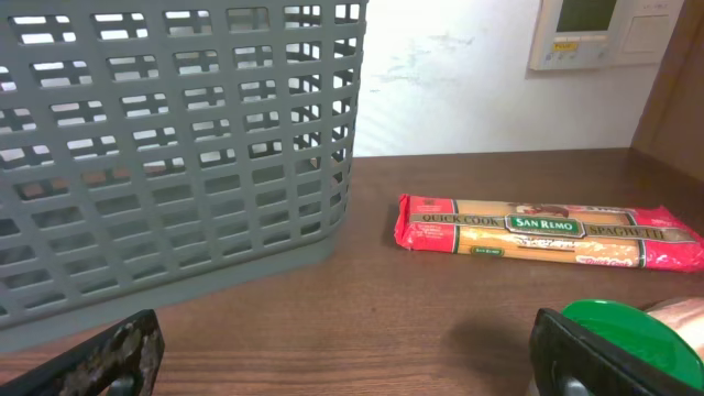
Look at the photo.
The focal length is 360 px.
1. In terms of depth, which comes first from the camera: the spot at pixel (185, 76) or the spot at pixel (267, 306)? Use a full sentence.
When the spot at pixel (185, 76) and the spot at pixel (267, 306) are compared by distance to the camera, the closer is the spot at pixel (185, 76).
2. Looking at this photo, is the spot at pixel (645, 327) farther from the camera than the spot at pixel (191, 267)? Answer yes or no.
No.
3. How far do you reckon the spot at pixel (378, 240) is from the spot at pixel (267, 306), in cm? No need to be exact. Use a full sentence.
As the crow flies, the spot at pixel (378, 240) to the spot at pixel (267, 306) is 15 cm.
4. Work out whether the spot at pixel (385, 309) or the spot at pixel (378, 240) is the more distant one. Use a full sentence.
Comparing how far the spot at pixel (385, 309) and the spot at pixel (378, 240) are from the camera, the farther is the spot at pixel (378, 240).
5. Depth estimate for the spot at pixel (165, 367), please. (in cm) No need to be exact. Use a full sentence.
From the lens, the spot at pixel (165, 367) is about 9 cm away.
